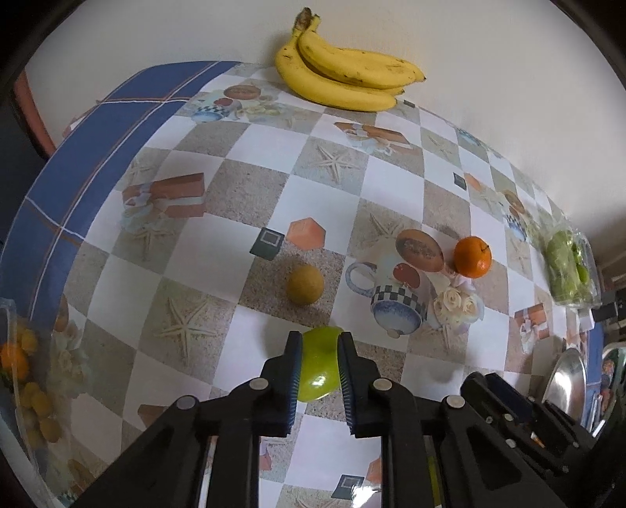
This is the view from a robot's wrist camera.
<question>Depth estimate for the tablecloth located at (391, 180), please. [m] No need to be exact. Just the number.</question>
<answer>0.22</answer>
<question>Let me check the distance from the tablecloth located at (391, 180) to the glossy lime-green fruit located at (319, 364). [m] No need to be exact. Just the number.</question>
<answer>0.19</answer>
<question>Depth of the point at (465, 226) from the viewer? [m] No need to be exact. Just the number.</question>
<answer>0.23</answer>
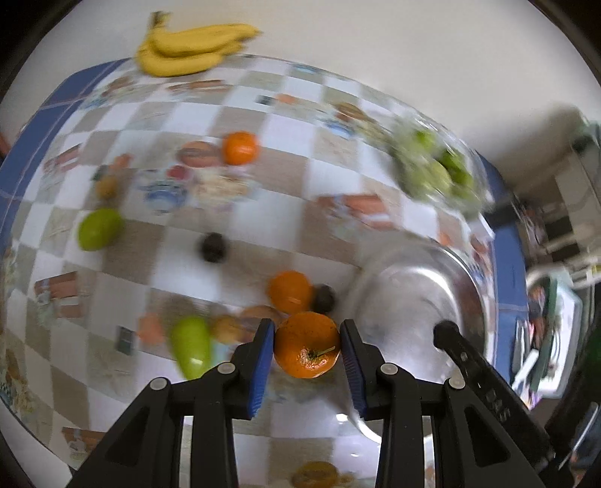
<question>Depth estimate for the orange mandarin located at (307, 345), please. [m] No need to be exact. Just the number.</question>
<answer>0.11</answer>
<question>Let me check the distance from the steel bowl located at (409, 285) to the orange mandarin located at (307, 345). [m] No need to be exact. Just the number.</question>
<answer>0.19</answer>
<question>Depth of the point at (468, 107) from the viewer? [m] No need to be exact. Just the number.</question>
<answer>0.32</answer>
